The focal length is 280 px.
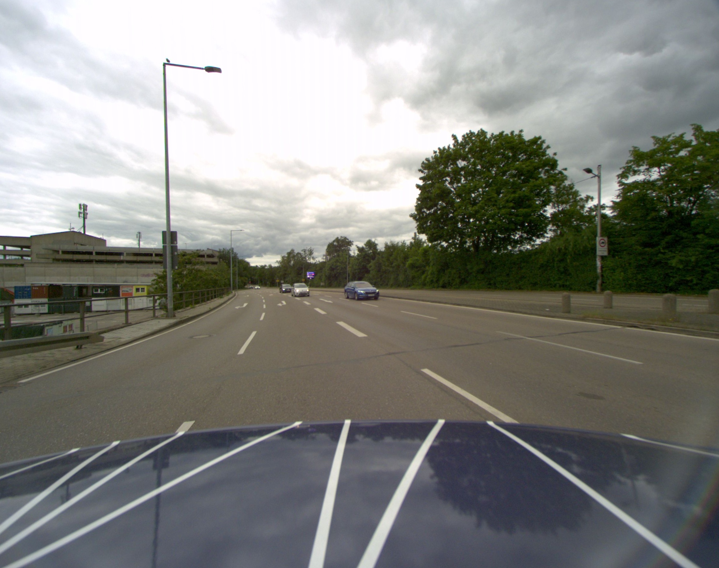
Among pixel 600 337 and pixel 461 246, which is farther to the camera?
pixel 461 246

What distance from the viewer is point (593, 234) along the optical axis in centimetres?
2001

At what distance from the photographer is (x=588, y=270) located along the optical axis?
65.1ft

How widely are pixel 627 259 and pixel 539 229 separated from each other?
6481 mm

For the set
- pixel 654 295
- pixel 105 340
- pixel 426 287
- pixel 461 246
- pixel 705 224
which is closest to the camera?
pixel 105 340

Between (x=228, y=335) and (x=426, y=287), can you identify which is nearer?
(x=228, y=335)

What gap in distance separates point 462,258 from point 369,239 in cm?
2504

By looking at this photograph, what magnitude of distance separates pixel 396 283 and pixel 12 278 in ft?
345

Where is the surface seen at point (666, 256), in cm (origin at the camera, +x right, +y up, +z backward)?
(1719, 154, -1629)

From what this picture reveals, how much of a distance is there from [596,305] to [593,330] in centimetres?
756

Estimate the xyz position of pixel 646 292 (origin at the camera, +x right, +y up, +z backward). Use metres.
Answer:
(16.98, -0.52, -17.18)

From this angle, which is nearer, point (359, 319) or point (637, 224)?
point (359, 319)

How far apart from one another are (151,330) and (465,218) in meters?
23.5

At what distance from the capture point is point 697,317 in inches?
353

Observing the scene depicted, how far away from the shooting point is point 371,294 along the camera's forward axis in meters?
21.4

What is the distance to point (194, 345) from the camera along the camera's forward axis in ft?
25.4

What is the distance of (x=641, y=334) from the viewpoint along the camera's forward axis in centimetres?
750

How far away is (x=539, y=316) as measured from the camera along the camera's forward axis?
34.8 feet

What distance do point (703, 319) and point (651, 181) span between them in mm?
15017

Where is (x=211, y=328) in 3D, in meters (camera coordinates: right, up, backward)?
(-5.83, -1.75, -10.69)

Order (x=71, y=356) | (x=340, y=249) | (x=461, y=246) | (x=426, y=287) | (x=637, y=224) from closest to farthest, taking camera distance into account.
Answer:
(x=71, y=356)
(x=637, y=224)
(x=461, y=246)
(x=426, y=287)
(x=340, y=249)

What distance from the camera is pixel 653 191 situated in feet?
55.3

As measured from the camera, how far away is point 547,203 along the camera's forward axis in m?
22.5
